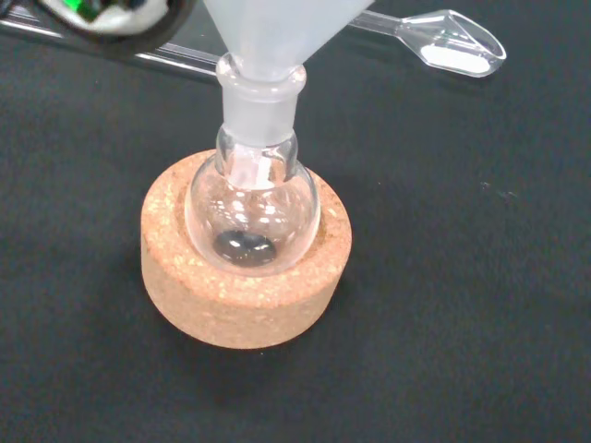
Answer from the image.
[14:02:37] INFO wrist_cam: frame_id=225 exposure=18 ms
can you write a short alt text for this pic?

a funnel sits in the neck of a round glass flask resting on a cork ring, on a dark surface.

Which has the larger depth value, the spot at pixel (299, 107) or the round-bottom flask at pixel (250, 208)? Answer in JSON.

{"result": "spot at pixel (299, 107)"}

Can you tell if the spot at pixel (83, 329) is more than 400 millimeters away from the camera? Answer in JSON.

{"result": false}

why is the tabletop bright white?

it isn't white, it's black

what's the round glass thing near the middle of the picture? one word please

flask

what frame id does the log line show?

the log line shows frame id 225.

